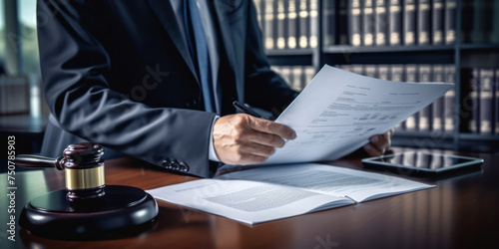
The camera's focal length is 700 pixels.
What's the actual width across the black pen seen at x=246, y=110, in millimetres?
10mm

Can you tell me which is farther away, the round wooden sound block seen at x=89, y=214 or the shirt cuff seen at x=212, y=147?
the shirt cuff

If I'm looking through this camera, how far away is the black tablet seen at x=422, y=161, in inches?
44.2in

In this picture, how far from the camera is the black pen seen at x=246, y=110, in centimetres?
101.9cm

